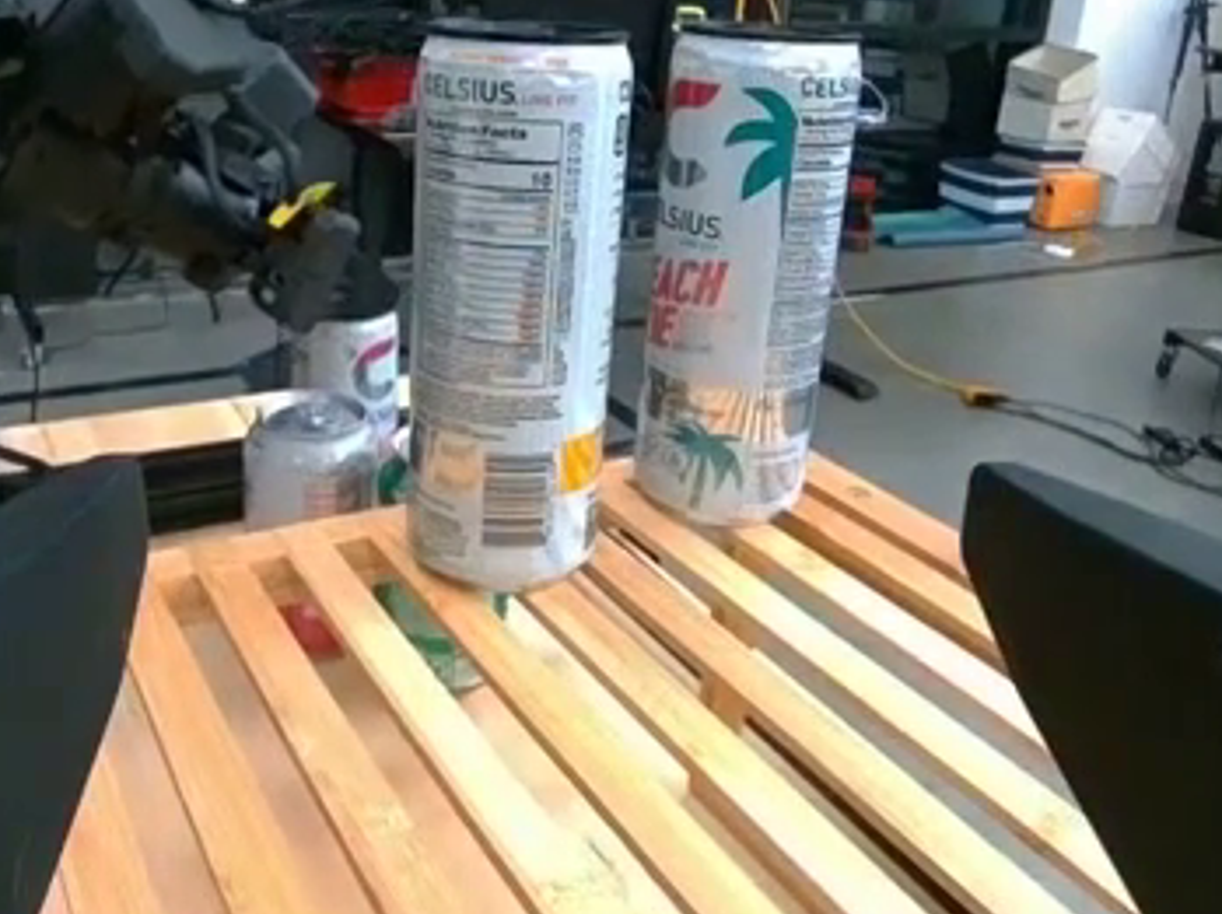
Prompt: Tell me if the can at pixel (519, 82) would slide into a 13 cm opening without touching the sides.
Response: yes

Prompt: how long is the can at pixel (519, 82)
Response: 15.4 cm

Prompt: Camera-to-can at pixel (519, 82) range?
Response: 28.1 cm

